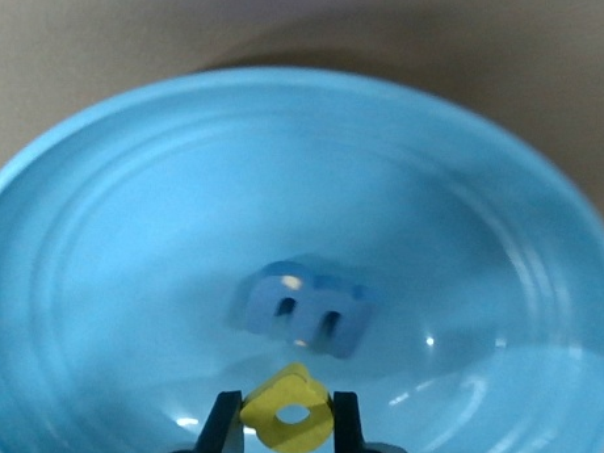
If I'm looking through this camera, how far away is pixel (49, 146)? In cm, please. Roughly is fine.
11 centimetres or so.
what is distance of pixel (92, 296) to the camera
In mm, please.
Approximately 149 millimetres.
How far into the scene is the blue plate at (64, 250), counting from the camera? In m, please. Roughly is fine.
Estimated at 0.14 metres.
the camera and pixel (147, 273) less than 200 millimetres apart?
Yes
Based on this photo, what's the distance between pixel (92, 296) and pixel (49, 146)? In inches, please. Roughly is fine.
Somewhere around 2 inches.
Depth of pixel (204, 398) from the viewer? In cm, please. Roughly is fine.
17 centimetres, roughly.
